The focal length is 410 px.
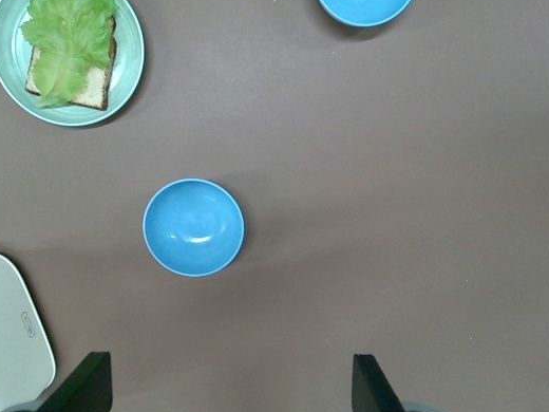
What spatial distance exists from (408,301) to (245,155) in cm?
33.6

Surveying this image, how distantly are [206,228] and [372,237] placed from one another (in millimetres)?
247

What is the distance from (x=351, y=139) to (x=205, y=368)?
0.416 meters

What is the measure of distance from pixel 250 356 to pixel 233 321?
6.4 centimetres

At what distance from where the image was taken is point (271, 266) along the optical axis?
618 millimetres

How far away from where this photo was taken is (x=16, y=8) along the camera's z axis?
20.58 inches

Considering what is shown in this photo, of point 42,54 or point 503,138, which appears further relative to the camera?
point 503,138

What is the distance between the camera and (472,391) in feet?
2.209

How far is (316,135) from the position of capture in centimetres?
58.9

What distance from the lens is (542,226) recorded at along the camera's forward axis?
0.632m

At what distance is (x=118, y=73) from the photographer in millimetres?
552

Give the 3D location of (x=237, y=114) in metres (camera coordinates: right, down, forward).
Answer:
(-0.053, -0.129, 0.578)

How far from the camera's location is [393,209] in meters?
0.614

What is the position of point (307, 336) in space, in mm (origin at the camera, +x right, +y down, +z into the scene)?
(52, 204, 640)

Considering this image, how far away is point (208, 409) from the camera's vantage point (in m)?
0.651

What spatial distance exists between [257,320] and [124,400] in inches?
9.96

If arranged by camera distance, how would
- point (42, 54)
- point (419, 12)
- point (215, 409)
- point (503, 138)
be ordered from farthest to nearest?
point (215, 409) > point (503, 138) > point (419, 12) > point (42, 54)

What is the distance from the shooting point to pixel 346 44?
571 mm

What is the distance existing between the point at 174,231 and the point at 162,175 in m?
0.083

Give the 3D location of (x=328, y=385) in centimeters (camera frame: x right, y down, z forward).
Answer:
(8.7, 28.7, 65.6)

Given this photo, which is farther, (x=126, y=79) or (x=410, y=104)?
(x=410, y=104)

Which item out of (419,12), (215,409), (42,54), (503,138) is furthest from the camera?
(215,409)

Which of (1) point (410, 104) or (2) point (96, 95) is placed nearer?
(2) point (96, 95)
